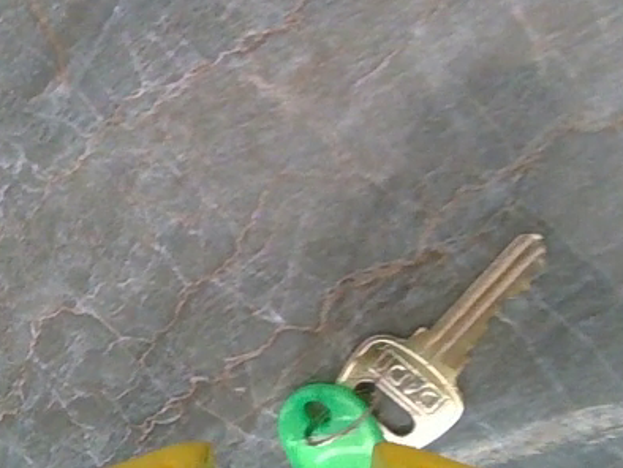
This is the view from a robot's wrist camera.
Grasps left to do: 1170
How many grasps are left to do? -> 1170 grasps
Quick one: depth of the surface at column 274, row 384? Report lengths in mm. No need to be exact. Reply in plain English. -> From the lens, the surface at column 274, row 384 is about 137 millimetres away.
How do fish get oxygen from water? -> Most fish take in oxygen from the water through their gills.
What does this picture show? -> A metal key with a round green tag lies on a grey, veined stone-like surface, with two yellow gripper tips at the bottom edge.
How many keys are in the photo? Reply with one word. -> One
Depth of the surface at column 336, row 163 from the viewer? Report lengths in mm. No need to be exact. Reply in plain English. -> The estimated depth of the surface at column 336, row 163 from the camera is 125 millimetres.
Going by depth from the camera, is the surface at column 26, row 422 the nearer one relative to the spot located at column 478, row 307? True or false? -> false
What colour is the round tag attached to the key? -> Bright green
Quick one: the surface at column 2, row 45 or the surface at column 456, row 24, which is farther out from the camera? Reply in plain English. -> Of the surface at column 456, row 24 and the surface at column 2, row 45, the one sitting further away is the surface at column 2, row 45.
